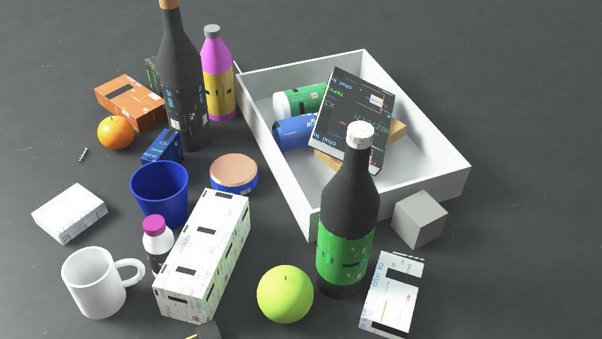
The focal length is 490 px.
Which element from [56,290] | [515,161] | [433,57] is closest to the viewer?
[56,290]

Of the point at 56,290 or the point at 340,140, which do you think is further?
the point at 340,140

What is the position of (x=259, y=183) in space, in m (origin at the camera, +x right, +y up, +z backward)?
(-0.076, -0.025, -0.902)

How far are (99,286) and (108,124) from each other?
1.198 feet

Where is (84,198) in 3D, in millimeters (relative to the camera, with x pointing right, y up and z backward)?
(-363, -48, -827)

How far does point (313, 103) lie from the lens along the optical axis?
0.985 meters

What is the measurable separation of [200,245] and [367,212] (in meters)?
0.251

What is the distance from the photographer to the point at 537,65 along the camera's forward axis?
1.209 metres

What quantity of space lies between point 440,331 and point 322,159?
0.360m

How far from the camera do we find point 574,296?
0.751 m

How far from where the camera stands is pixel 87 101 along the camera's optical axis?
105.8 cm

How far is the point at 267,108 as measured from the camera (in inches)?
41.49

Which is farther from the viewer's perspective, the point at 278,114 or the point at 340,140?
the point at 278,114

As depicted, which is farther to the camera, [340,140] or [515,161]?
[515,161]

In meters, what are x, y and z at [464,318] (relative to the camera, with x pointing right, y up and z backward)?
(0.240, -0.218, -0.720)

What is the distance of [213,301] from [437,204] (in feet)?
1.249

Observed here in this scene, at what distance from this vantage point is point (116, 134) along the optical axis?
2.998ft

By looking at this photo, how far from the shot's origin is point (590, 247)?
81.8 centimetres

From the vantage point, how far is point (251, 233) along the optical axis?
81.9cm

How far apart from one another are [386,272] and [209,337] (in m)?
0.270

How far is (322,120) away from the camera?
0.867m

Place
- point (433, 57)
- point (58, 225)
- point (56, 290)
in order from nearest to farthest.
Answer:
point (56, 290) → point (58, 225) → point (433, 57)

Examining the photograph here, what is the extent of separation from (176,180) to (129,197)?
10.8 cm
